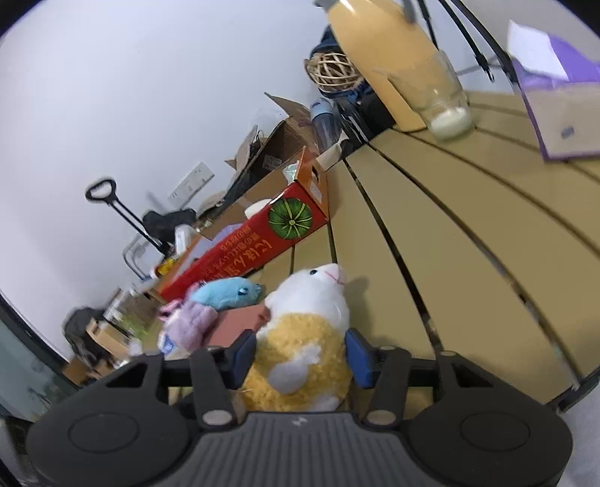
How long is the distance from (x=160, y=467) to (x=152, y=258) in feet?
4.995

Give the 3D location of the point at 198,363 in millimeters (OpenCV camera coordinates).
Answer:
(-34, 30, 84)

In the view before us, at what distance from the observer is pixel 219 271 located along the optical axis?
0.408 meters

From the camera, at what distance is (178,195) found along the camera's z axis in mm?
1163

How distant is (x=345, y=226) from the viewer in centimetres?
31.6

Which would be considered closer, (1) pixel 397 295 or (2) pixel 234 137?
(1) pixel 397 295

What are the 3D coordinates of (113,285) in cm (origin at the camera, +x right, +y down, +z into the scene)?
(-117.6, 8.8, 146.2)

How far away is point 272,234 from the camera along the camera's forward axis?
14.35 inches

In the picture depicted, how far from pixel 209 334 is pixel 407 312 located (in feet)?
0.659

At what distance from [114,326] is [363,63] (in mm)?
873

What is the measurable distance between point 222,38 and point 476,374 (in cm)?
122.9

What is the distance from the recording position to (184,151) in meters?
1.049

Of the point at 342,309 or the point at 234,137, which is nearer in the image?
the point at 342,309

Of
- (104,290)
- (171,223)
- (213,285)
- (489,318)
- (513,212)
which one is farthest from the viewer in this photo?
(104,290)

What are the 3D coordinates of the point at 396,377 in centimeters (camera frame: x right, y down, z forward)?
(2.9, 3.2, 7.6)

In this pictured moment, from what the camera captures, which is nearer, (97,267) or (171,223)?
(171,223)

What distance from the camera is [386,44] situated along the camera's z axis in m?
0.281

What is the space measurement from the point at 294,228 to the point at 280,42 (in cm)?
92.6

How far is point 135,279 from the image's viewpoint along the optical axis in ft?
4.695

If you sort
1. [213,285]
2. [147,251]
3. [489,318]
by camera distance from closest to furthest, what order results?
[489,318] → [213,285] → [147,251]

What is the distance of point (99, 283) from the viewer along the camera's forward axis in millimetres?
1454

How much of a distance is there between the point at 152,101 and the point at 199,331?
114.8 cm

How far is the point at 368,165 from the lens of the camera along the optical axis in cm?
40.6
